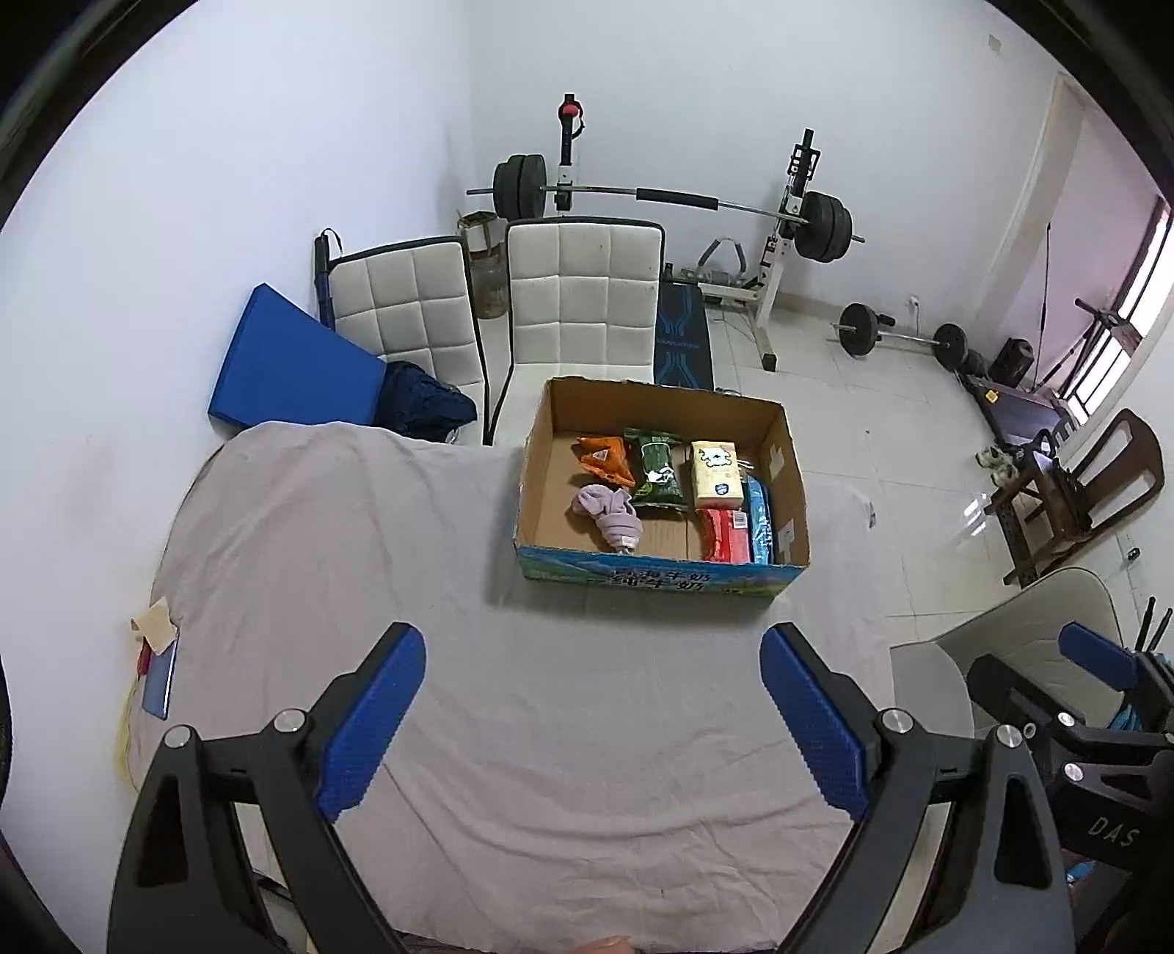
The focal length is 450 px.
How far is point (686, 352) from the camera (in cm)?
167.5
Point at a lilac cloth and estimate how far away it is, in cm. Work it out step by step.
Location: (613, 511)
Opposite edges: (585, 486), (639, 538)
Size in pixels = sqrt((639 - 585)^2 + (538 - 486)^2) = 75 px
Actual size: about 9.5 cm
Depth = focal length * actual size / size in pixels = 450 * 9.5 / 75 = 57.0 cm
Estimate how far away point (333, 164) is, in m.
0.779
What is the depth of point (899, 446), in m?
1.711
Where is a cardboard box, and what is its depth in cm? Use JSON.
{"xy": [556, 534], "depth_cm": 59.0}
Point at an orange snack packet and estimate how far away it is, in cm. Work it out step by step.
Location: (601, 455)
Opposite edges: (580, 462), (627, 462)
Size in pixels = 627 - 580 = 47 px
Actual size: about 6.3 cm
Depth = focal length * actual size / size in pixels = 450 * 6.3 / 47 = 60.3 cm
